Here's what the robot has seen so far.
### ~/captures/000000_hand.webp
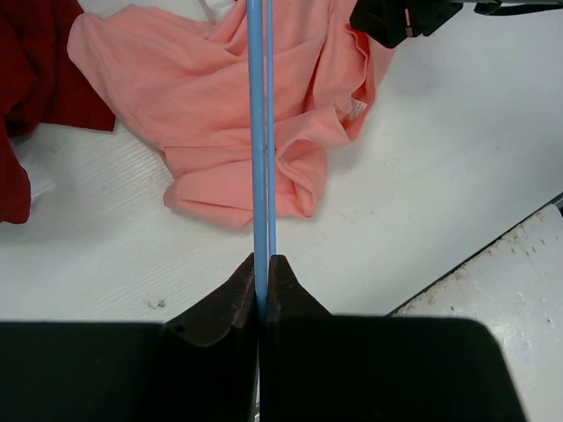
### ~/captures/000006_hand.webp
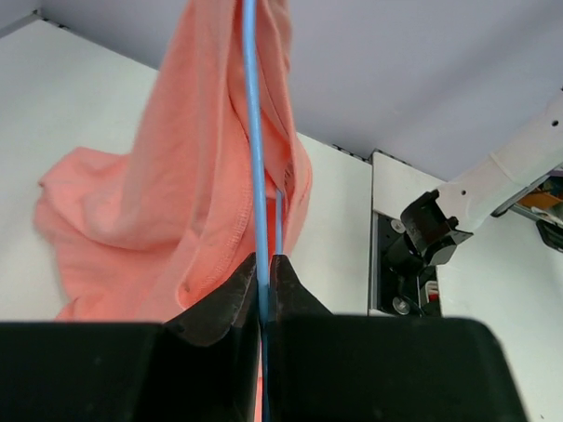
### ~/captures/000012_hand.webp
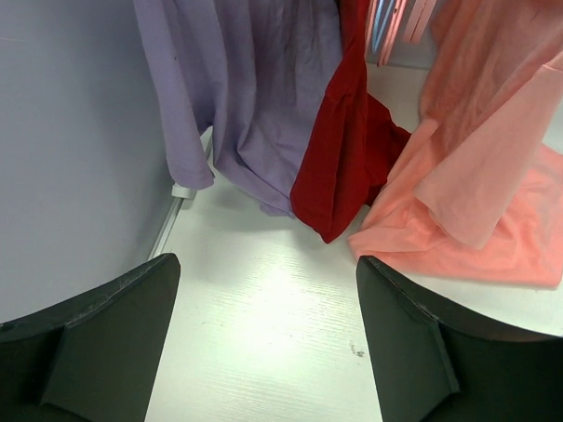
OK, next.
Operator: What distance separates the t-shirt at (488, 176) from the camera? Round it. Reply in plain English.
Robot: Estimated at 14in.
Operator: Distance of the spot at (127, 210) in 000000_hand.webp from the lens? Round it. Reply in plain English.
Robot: It's about 14in away.
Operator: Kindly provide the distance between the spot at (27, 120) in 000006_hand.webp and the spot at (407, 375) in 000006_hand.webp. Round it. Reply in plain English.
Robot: About 25in, straight-line.
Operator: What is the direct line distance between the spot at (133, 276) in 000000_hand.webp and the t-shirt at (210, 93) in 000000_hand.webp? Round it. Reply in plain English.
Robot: Best guess: 8in.
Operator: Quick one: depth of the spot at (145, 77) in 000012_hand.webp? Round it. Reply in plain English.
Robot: Approximately 18in.
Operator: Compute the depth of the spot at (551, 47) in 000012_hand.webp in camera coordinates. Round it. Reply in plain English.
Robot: Depth: 11in.
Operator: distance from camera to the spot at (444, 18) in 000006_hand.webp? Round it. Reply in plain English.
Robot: 24in or so.
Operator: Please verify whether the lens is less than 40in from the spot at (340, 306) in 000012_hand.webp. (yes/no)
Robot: Yes.
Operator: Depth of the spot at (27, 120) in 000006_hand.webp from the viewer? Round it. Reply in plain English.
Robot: The camera is 20in from the spot at (27, 120) in 000006_hand.webp.
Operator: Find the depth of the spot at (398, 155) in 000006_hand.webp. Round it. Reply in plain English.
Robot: About 32in.
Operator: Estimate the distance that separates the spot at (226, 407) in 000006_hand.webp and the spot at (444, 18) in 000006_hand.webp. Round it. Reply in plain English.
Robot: Roughly 28in.
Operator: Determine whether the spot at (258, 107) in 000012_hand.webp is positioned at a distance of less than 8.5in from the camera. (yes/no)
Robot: No.
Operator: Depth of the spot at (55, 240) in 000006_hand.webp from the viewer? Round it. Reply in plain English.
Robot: I'd estimate 16in.
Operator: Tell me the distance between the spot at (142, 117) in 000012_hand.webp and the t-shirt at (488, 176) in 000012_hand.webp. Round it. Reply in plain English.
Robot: I get 16in.
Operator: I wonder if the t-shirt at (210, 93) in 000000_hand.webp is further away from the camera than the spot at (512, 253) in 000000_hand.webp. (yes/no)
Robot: No.
